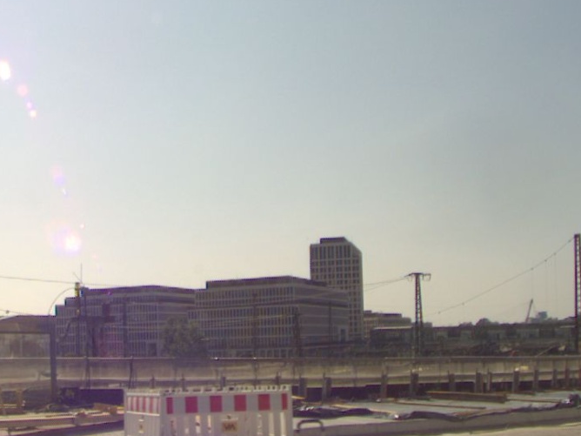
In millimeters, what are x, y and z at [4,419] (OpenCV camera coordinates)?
(-5544, 3727, 15754)

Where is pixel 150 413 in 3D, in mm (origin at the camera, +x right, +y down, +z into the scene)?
(-2183, 2946, 13168)

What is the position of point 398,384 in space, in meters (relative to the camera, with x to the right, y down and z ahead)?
(3.18, 4.81, 26.23)

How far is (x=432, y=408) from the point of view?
21.8 meters

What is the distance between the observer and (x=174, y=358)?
21.9m

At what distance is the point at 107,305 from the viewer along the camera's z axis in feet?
87.1

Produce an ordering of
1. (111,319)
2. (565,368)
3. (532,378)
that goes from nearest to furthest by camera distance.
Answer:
(111,319) < (532,378) < (565,368)

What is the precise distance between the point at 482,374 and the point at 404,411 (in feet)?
21.5

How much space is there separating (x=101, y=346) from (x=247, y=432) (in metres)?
12.0

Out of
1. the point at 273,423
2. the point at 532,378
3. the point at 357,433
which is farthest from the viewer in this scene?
the point at 532,378

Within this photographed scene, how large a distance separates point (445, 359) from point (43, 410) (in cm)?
1368

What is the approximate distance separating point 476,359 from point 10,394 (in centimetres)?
1559

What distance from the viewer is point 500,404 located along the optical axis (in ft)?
78.7

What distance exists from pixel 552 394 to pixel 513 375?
204cm

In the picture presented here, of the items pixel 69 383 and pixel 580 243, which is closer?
pixel 69 383

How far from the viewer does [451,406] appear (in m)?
22.1

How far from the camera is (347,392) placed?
2495 centimetres

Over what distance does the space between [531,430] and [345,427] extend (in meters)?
5.19

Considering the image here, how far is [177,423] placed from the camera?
15024 mm

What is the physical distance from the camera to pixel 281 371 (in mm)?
23612

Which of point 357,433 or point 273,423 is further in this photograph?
point 357,433

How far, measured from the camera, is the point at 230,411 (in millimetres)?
13149

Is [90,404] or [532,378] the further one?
[532,378]
